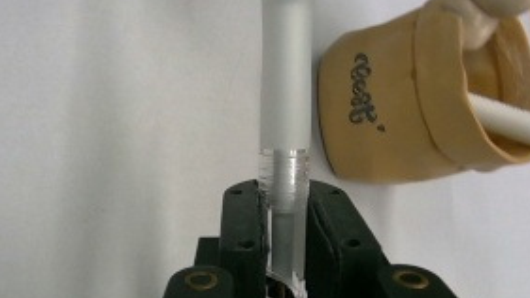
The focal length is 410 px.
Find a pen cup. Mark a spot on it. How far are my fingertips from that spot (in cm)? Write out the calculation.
Where the fingertips would meet: at (278, 212), depth: about 11.2 cm
Pen cup: at (404, 134), depth: about 17.0 cm
Forward = object depth - fingertip depth = 17.0 - 11.2 = 5.8 cm
Right of the fingertips: about 5.7 cm
Down from the fingertips: about -2.9 cm
Distance = sqrt(forward^2 + right^2 + down^2) = sqrt(5.8^2 + 5.7^2 + (-2.9)^2) = 8.6 cm
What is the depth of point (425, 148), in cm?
16.7
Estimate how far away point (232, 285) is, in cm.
6.9
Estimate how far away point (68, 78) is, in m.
0.146
